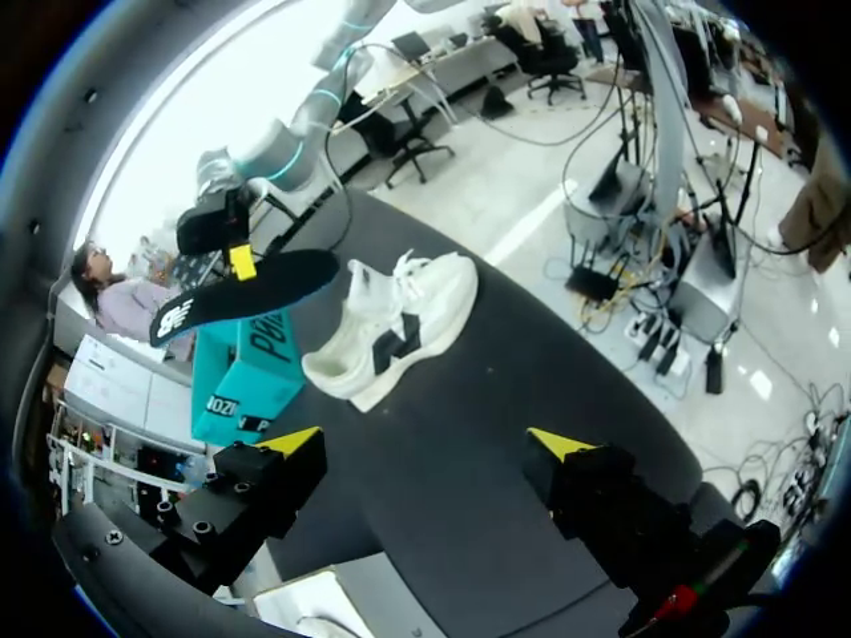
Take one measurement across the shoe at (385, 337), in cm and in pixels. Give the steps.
Real size: about 24.4 cm
Opposite edges: (353, 403), (424, 259)
Apparent size = sqrt((424 - 353)^2 + (403 - 259)^2) = 161 px
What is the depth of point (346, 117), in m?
1.59
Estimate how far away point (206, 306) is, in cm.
23.5
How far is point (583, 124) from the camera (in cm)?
157.9
